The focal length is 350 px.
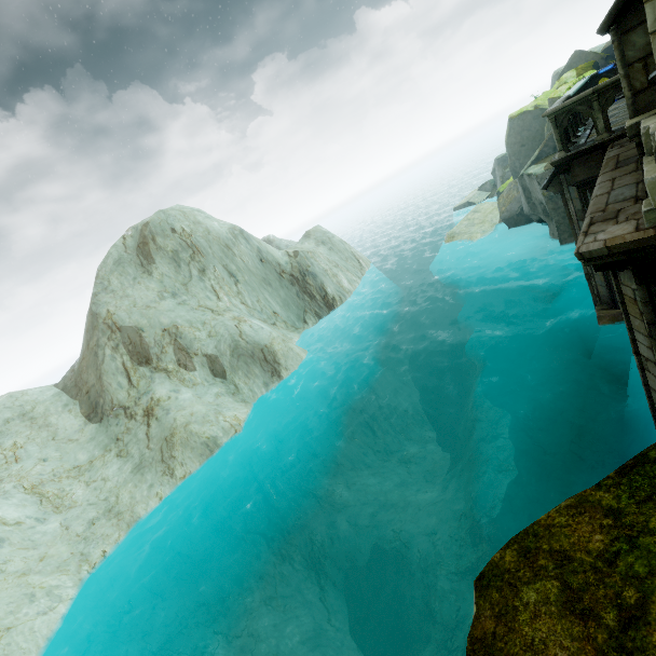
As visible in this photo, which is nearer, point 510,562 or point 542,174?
point 510,562

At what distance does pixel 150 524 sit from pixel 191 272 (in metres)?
16.2

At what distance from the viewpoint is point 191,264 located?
25.5 metres

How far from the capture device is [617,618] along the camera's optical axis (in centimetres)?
214

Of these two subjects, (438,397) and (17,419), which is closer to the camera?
(17,419)

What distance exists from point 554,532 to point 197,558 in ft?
55.1

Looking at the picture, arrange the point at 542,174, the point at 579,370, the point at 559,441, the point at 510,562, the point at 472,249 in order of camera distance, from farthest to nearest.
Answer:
the point at 472,249, the point at 542,174, the point at 579,370, the point at 559,441, the point at 510,562

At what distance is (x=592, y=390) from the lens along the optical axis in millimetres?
14098

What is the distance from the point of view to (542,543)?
286 cm

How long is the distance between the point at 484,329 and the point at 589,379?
778 centimetres

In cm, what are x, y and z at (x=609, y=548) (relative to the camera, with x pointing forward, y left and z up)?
(248, -201, -157)

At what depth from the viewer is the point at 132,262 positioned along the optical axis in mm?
24687

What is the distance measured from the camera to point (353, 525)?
1637cm

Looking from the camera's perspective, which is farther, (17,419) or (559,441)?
(17,419)

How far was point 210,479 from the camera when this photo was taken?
17.1 meters

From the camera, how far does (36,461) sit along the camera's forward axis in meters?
18.1

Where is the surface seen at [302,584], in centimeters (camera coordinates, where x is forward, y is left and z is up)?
(1547, 111, -1128)

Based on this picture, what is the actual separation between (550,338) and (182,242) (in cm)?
2489

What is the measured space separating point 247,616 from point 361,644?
4.81 metres

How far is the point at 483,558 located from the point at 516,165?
26.3 m

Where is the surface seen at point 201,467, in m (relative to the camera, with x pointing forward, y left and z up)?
(17.19, 6.23, -6.85)

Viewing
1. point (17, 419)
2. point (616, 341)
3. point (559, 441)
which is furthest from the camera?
point (17, 419)

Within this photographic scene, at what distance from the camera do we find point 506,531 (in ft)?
37.6
